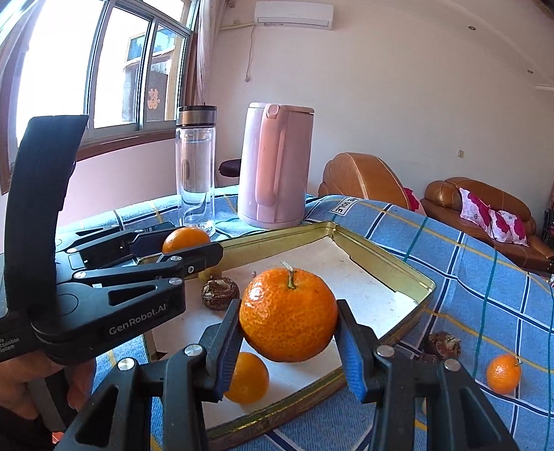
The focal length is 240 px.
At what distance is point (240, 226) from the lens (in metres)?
0.425

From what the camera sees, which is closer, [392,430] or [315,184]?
[392,430]

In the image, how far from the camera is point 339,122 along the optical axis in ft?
7.267

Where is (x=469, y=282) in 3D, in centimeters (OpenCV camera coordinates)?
(29.6, 8.1, 26.3)

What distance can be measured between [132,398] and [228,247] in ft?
0.777

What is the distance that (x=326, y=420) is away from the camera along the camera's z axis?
0.128 metres

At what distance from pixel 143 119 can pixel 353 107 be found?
1948 mm

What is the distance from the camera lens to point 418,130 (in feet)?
6.821

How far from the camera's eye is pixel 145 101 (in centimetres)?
134.2

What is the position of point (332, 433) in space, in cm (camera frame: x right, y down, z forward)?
(3.9, 15.0, 11.7)

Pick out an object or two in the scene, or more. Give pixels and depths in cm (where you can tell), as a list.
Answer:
- small mandarin (503, 373)
- brown fruit (443, 347): 16.3 cm
- blue checked cloth (475, 257): 28.3 cm
- bumpy mandarin (288, 314): 8.7 cm
- orange (248, 379): 12.9 cm

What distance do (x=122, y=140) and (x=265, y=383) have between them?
4.896ft

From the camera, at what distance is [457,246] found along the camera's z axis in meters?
0.313

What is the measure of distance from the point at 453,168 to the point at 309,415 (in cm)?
298.7

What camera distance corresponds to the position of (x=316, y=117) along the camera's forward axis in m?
2.226

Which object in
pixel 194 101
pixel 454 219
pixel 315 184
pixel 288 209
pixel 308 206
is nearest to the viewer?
pixel 288 209

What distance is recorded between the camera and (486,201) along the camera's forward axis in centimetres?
187.0

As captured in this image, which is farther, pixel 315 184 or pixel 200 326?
pixel 315 184
